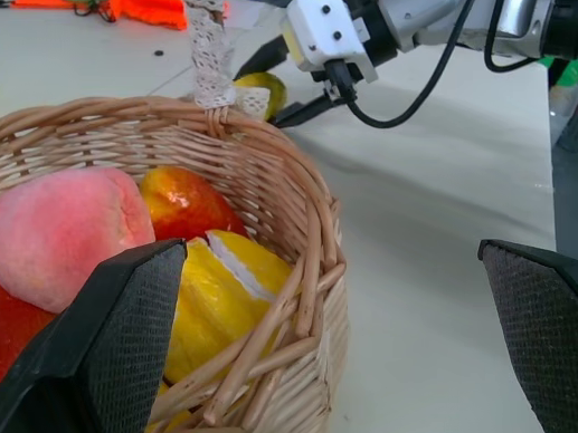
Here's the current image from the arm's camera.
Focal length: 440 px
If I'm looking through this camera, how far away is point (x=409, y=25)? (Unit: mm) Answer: I'd say 326 mm.
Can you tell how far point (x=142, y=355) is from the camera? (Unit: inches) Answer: It's about 3.0 in away.
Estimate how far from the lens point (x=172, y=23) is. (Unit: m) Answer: Somewhere near 0.589 m.
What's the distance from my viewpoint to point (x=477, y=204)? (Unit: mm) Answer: Approximately 351 mm.
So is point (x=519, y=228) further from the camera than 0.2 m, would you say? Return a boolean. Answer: true
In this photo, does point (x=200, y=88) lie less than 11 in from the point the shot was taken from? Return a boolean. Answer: true
